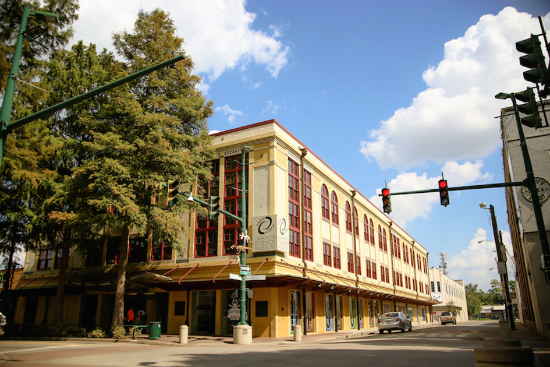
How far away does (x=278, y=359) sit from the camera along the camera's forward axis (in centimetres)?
1203

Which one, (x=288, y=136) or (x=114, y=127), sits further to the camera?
(x=288, y=136)

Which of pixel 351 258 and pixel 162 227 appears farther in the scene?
pixel 351 258

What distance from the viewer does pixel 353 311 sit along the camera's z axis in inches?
1577

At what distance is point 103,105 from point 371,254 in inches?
1302

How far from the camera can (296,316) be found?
92.1 ft

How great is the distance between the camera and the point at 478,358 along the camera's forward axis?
23.6ft

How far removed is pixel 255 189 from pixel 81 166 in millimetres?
11135

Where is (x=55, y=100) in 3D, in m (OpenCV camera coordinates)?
(-14.62, -5.51, 26.75)

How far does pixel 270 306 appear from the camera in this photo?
84.1 ft

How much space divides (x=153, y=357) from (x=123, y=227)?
1396 centimetres

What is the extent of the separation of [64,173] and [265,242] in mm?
14359

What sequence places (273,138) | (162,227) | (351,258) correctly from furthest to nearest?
(351,258), (273,138), (162,227)

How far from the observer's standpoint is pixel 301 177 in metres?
31.6

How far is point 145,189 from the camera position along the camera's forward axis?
2477 centimetres

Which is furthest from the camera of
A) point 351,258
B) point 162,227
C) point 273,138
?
point 351,258

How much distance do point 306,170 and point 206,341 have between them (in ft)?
52.8

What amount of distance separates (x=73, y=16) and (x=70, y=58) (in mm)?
5733

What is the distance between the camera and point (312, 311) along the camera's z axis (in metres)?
30.9

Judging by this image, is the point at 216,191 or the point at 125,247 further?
the point at 216,191

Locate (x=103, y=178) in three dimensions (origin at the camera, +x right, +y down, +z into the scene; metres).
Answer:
(-9.86, -0.28, 23.11)

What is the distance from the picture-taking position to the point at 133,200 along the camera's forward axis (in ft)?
78.5

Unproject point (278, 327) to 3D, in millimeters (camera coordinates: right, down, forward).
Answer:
(219, 9043, 25266)
